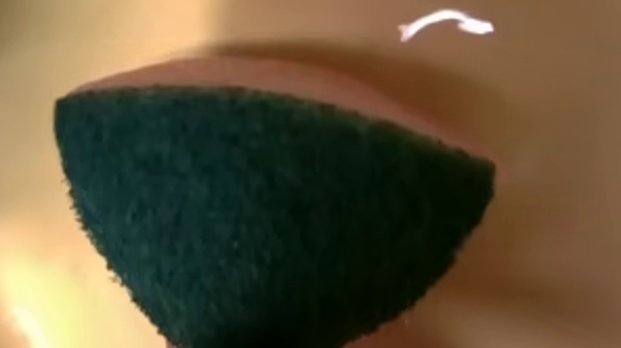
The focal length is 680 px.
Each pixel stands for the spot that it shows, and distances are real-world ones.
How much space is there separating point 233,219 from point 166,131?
0.52 inches

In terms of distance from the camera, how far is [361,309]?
0.081 meters

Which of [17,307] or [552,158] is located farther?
[17,307]

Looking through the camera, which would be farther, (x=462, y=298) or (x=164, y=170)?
(x=462, y=298)

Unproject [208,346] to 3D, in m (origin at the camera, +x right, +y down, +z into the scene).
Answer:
(-0.012, 0.020, 0.077)

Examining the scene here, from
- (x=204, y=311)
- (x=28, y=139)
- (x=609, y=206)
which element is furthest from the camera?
(x=28, y=139)

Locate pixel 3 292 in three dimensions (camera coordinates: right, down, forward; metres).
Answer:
(-0.065, 0.025, 0.139)

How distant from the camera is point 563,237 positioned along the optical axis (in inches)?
4.14

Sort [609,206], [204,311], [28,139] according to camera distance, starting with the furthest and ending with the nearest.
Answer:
[28,139] → [609,206] → [204,311]

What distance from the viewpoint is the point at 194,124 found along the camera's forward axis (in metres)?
0.079

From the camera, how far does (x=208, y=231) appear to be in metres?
0.079

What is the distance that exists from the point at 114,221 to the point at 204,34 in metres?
0.043

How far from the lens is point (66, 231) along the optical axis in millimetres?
131

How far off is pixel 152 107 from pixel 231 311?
0.085ft

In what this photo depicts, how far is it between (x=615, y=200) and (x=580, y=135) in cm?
1.1

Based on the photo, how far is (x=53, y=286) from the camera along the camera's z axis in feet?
0.445

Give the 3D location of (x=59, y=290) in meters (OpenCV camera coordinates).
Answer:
(-0.051, 0.024, 0.136)

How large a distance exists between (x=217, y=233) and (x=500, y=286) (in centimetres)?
5.0

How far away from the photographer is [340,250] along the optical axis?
8.0cm

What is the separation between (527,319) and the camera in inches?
4.28

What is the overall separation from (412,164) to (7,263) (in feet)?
0.310

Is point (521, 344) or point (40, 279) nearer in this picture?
point (521, 344)

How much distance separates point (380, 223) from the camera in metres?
0.082
